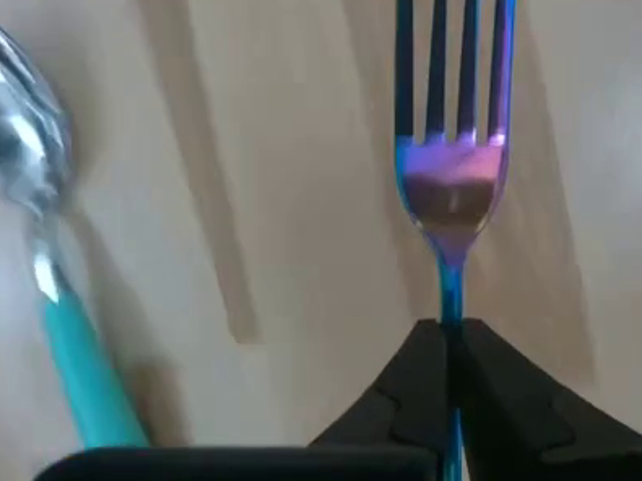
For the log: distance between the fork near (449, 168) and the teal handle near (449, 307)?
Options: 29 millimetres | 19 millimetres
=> 29 millimetres
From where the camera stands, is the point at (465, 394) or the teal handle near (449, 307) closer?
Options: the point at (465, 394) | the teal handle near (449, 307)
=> the point at (465, 394)
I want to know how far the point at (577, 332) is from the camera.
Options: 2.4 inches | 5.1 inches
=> 5.1 inches
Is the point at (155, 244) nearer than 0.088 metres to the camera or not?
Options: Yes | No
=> No
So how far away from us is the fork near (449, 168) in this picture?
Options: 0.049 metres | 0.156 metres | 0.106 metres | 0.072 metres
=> 0.106 metres
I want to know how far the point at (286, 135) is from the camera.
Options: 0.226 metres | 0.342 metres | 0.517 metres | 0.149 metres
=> 0.149 metres
